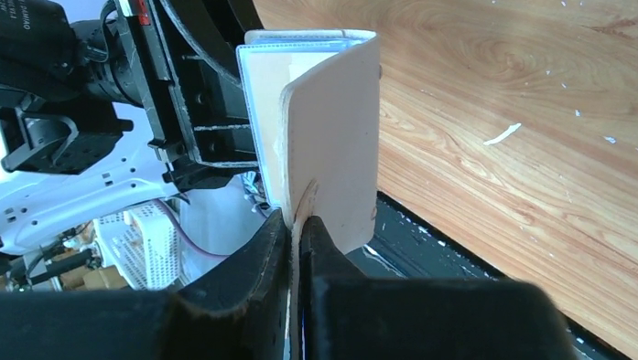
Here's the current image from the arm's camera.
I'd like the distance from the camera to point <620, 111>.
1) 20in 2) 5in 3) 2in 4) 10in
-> 4) 10in
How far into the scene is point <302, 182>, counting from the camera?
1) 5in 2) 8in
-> 1) 5in
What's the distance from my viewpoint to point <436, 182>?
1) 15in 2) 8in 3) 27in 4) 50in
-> 1) 15in
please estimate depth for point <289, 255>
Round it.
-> 5in.
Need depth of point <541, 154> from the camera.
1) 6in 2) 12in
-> 2) 12in
